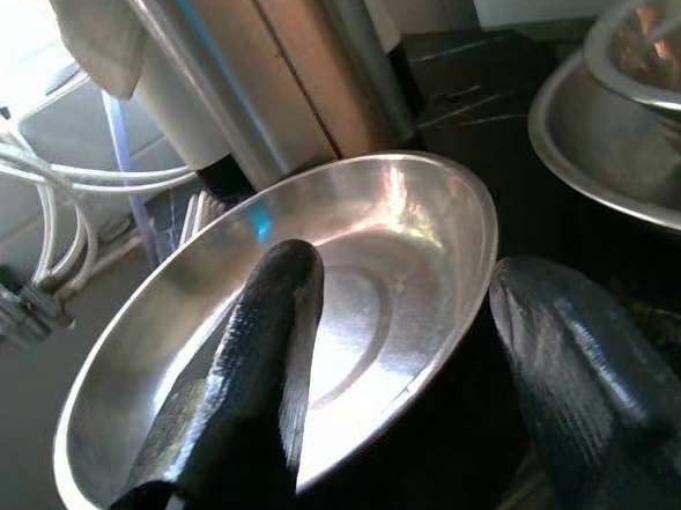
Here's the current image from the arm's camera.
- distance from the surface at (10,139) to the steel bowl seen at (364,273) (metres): 0.321
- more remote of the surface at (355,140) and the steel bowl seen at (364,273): surface at (355,140)
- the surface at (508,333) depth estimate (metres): 0.084
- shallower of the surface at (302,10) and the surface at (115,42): surface at (302,10)
